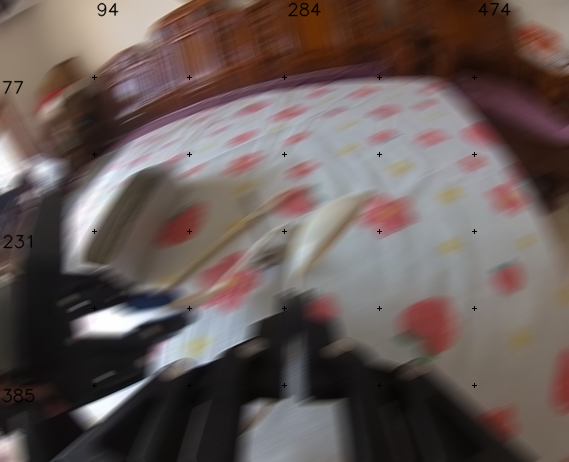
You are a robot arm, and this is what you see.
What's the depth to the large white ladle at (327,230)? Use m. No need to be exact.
0.12 meters
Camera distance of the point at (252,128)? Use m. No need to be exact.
0.47 meters
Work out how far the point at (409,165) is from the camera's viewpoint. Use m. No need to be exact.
0.28 meters
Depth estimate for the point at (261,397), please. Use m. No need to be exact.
0.06 meters
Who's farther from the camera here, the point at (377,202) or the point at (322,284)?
the point at (377,202)
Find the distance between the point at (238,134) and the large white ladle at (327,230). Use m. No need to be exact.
0.42 meters
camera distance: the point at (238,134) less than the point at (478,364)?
no
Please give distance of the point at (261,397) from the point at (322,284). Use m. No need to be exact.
0.16 meters
